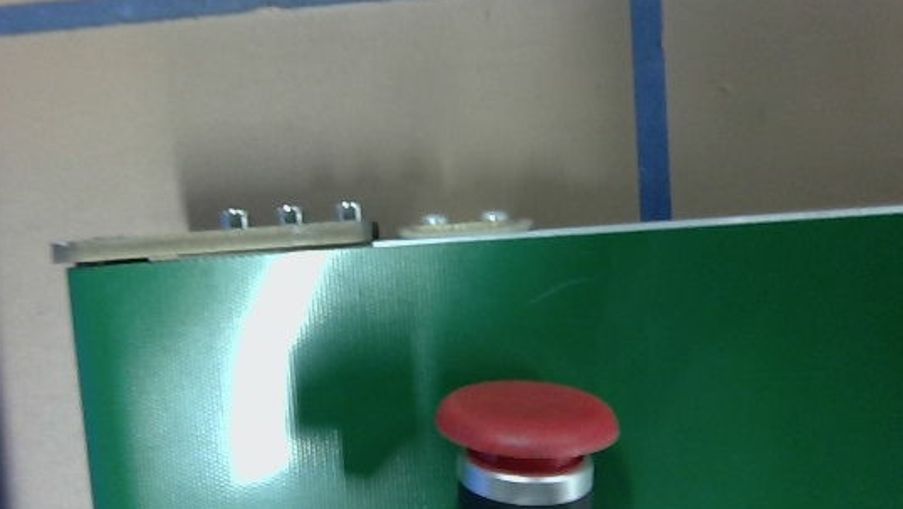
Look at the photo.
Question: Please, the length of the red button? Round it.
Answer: Approx. 0.04 m.

